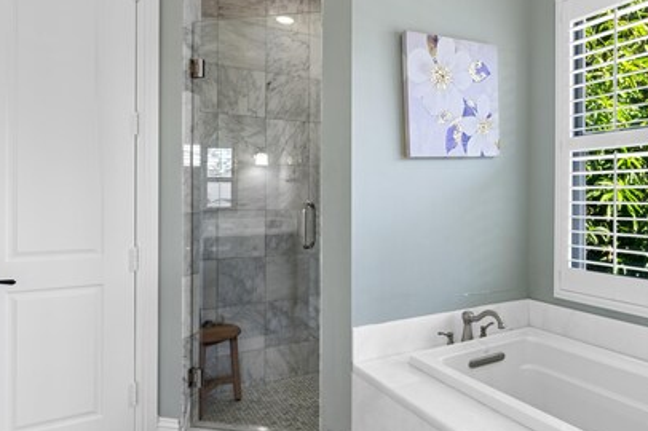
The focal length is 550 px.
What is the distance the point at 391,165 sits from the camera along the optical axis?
244 cm

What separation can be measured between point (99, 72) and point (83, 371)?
51.6 inches

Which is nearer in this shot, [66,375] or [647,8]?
[647,8]

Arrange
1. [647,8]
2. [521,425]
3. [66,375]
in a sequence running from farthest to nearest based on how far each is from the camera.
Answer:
[66,375] → [647,8] → [521,425]

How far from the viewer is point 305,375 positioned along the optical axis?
260 cm

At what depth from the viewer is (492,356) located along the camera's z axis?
2423 mm

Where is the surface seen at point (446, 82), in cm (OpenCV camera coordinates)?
(58, -63, 250)

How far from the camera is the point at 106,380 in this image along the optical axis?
2.61 metres

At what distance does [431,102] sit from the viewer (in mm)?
2474

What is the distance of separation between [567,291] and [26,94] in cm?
257

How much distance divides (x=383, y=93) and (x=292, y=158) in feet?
1.81

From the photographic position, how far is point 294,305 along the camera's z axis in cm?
268

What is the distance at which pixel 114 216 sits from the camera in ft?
8.49

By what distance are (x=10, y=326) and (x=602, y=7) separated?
2.90 m

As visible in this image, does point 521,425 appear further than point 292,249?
No

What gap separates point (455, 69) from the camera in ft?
8.31

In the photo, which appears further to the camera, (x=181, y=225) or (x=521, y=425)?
(x=181, y=225)

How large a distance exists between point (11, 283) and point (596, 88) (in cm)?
266

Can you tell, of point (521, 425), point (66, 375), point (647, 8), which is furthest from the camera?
point (66, 375)

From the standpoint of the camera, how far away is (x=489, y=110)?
264 cm

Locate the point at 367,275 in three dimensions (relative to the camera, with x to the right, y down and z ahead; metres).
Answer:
(0.20, 0.26, 2.41)

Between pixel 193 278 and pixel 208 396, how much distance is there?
584mm

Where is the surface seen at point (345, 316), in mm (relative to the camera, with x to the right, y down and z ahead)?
(102, 439, 2401)
